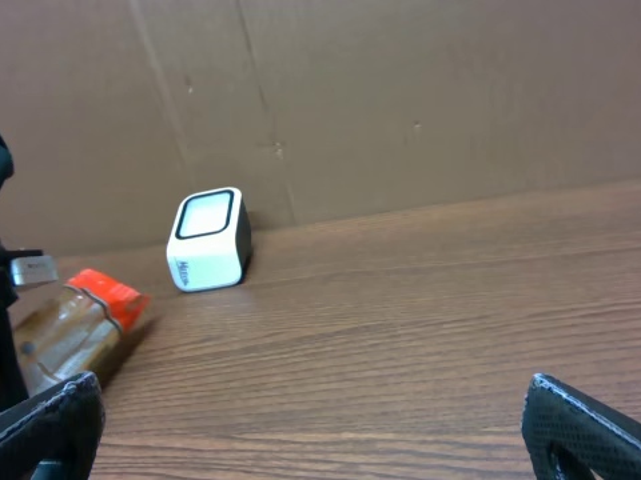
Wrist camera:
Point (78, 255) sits 74.8 centimetres from the camera.
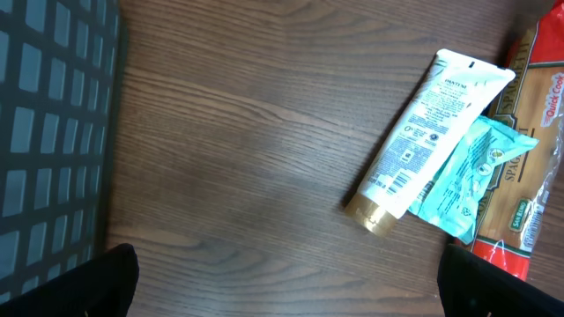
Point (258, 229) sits 31.1 centimetres from the camera.
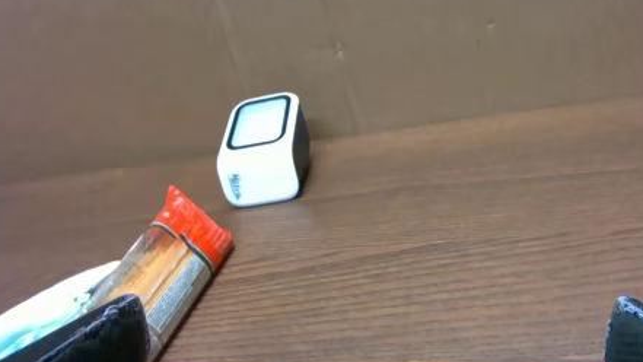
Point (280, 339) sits 36.1 centimetres from the camera.
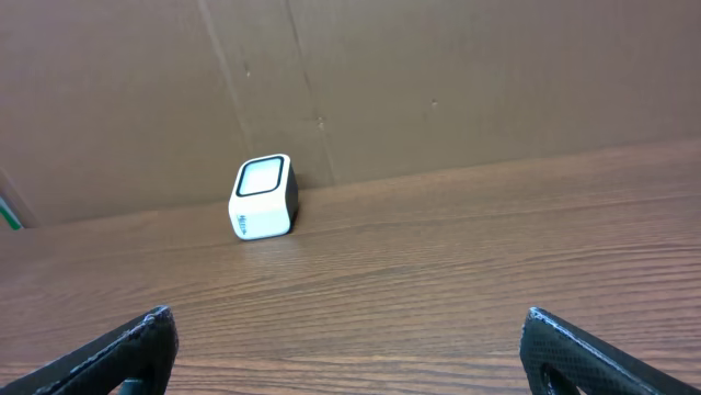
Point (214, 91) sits 63.2 centimetres from the camera.
